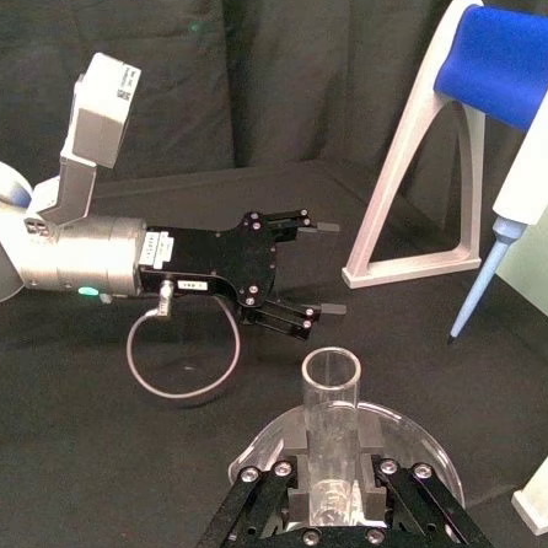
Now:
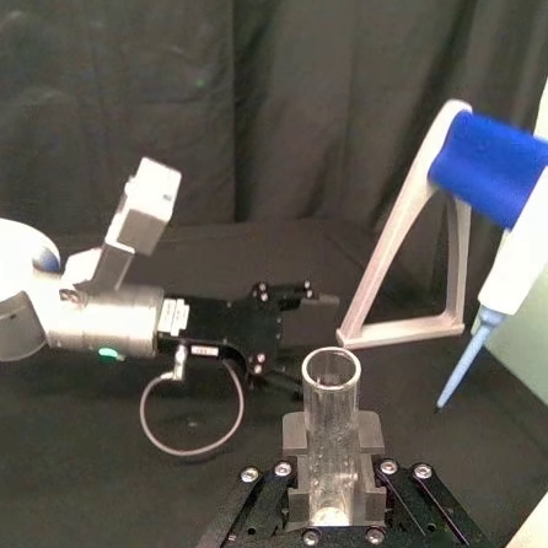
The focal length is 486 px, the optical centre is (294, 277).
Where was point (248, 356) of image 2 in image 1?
[240, 289]
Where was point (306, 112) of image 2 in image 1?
[303, 41]
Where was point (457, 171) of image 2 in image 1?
[467, 76]
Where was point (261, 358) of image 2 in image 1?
[253, 289]
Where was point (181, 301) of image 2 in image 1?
[165, 233]
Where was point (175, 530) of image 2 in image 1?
[169, 474]
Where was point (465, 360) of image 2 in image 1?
[479, 283]
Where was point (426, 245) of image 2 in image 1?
[439, 183]
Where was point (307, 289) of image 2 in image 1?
[304, 217]
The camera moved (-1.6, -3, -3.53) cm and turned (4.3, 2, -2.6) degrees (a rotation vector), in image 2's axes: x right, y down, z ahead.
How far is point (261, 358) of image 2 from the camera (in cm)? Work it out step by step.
In image 1: (253, 289)
Lens distortion: small
With the camera's turn undone = (253, 289) rotated by (-4.3, -2, 2.6) degrees = (234, 323)
Disparity in y = 323 - 358 = -35 px
Pixels from centre = 323 - 277 = 46 px
Depth = (focal length × move down - pixels from centre × move ahead) / disparity = (486 × (-3) - 46 × (-3.53)) / (-35) = (-1458 - (-162.38)) / (-35) = -1295.62 / (-35) = 37.0 cm
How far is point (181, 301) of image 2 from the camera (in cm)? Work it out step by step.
In image 1: (165, 233)
Lens distortion: small
With the camera's turn undone = (165, 233) rotated by (-4.3, -2, 2.6) degrees = (149, 263)
Disparity in y = 263 - 301 = -38 px
Pixels from centre = 263 - 277 = -14 px
Depth = (focal length × move down - pixels from centre × move ahead) / disparity = (486 × (-3) - (-14) × (-3.53)) / (-38) = (-1458 - 49.42) / (-38) = -1507.42 / (-38) = 39.7 cm
